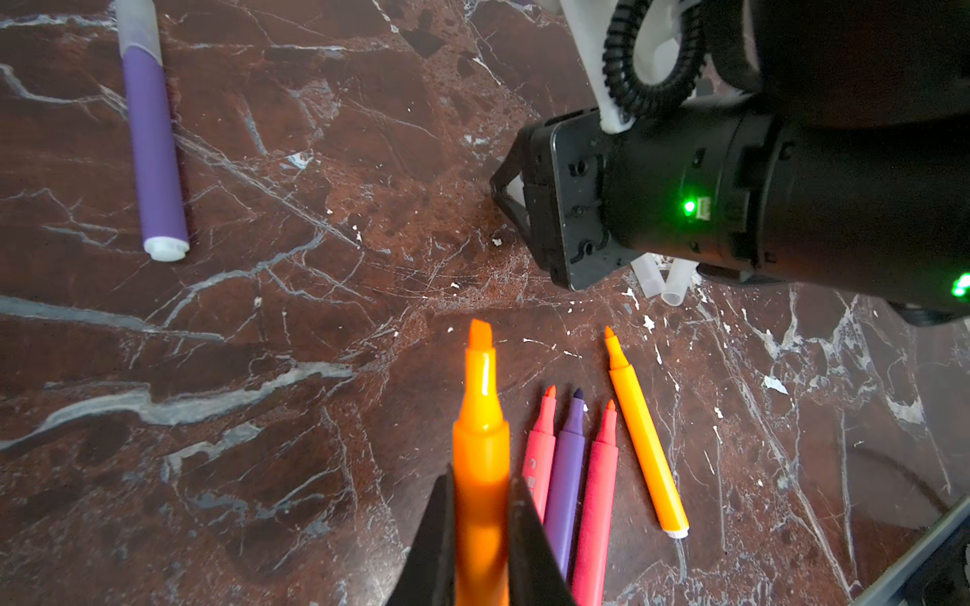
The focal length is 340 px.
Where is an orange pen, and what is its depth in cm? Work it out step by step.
Pixel: (480, 434)
Opposite edges: (453, 462), (510, 462)
Apparent size = 510 - 453 = 57 px
Physical size: about 1.4 cm
Depth = focal length * physical size / apparent size = 340 * 1.4 / 57 = 8.4 cm
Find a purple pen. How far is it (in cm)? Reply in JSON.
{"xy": [149, 116], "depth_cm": 16.0}
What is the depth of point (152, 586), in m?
0.131
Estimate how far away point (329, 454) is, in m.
0.162
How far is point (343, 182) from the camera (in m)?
0.196
